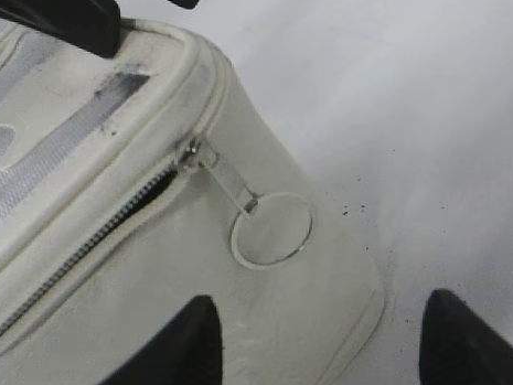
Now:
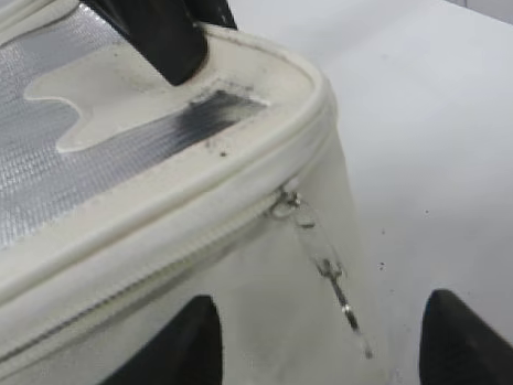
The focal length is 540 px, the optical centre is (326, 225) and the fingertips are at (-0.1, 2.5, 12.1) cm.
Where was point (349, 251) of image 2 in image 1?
[291, 186]
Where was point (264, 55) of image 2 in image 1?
[155, 35]
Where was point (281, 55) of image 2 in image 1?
[167, 32]
